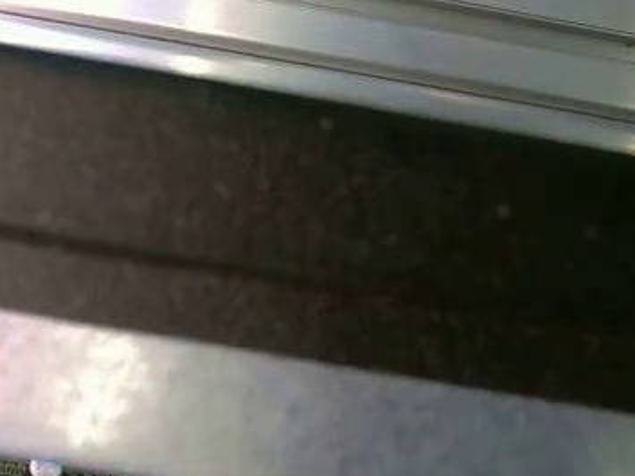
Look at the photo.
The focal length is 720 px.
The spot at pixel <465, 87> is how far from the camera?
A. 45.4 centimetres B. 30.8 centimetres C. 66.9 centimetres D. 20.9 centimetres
D
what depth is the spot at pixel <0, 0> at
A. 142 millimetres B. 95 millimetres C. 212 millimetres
C
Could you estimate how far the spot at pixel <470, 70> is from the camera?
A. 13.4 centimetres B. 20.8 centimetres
B
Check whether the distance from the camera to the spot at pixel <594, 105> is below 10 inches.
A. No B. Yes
B
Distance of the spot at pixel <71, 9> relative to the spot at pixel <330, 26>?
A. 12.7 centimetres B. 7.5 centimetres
B
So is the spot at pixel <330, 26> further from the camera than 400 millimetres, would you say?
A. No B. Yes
A
